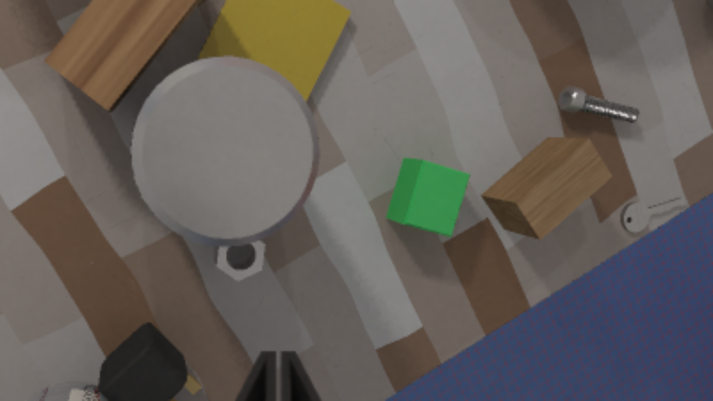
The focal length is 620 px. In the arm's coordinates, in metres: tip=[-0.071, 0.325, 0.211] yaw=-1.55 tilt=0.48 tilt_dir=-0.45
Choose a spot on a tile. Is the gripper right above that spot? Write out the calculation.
Tile: pixel (277, 24)
Going straight down, the gripper lands at: (191, 223)
Error right in the image ≈ 0.048 m
Error up in the image ≈ 0.109 m
Image right, in the arm's axes = (cos(yaw), sin(yaw)) = (cos(-1.55), sin(-1.55)) = (0.021, -1.000)
Image up, in the arm's axes = (-sin(yaw), cos(yaw)) = (1.000, 0.021)
Move = error right · image right + error up · image up = 0.048 · (0.021, -1.000) + 0.109 · (1.000, 0.021) = (0.110, -0.046) m
New position = tip + move = (-0.071, 0.325) + (0.110, -0.046) = (0.039, 0.279) m
Distance to move = √(0.110² + (-0.046)²) = 0.119 m
Lined up (within 0.02 m)? 0.119 ≥ 0.02, so no
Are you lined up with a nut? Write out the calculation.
Nut: pixel (245, 268)
Going straight down, the gripper lands at: (191, 223)
Error right in the image ≈ 0.028 m
Error up in the image ≈ -0.025 m
Image right, in the arm's axes = (cos(yaw), sin(yaw)) = (cos(-1.55), sin(-1.55)) = (0.021, -1.000)
Image up, in the arm's axes = (-sin(yaw), cos(yaw)) = (1.000, 0.021)
Move = error right · image right + error up · image up = 0.028 · (0.021, -1.000) + (-0.025) · (1.000, 0.021) = (-0.024, -0.029) m
New position = tip + move = (-0.071, 0.325) + (-0.024, -0.029) = (-0.095, 0.296) m
Distance to move = √((-0.024)² + (-0.029)²) = 0.038 m
Lined up (within 0.02 m)? 0.038 ≥ 0.02, so no
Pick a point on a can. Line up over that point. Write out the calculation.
Can: pixel (225, 152)
Going straight down, the gripper lands at: (191, 223)
Error right in the image ≈ 0.004 m
Error up in the image ≈ 0.045 m
Image right, in the arm's axes = (cos(yaw), sin(yaw)) = (cos(-1.55), sin(-1.55)) = (0.021, -1.000)
Image up, in the arm's axes = (-sin(yaw), cos(yaw)) = (1.000, 0.021)
Move = error right · image right + error up · image up = 0.004 · (0.021, -1.000) + 0.045 · (1.000, 0.021) = (0.045, -0.003) m
New position = tip + move = (-0.071, 0.325) + (0.045, -0.003) = (-0.026, 0.322) m
Distance to move = √(0.045² + (-0.003)²) = 0.045 m
Lined up to begin with (within 0.02 m)? 0.045 ≥ 0.02, so no
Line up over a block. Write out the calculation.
Block: pixel (134, 15)
Going straight down, the gripper lands at: (191, 223)
Error right in the image ≈ -0.028 m
Error up in the image ≈ 0.105 m
Image right, in the arm's axes = (cos(yaw), sin(yaw)) = (cos(-1.55), sin(-1.55)) = (0.021, -1.000)
Image up, in the arm's axes = (-sin(yaw), cos(yaw)) = (1.000, 0.021)
Move = error right · image right + error up · image up = -0.028 · (0.021, -1.000) + 0.105 · (1.000, 0.021) = (0.104, 0.030) m
New position = tip + move = (-0.071, 0.325) + (0.104, 0.030) = (0.033, 0.355) m
Distance to move = √(0.104² + 0.030²) = 0.108 m
Lined up to begin with (within 0.02 m)? 0.108 ≥ 0.02, so no
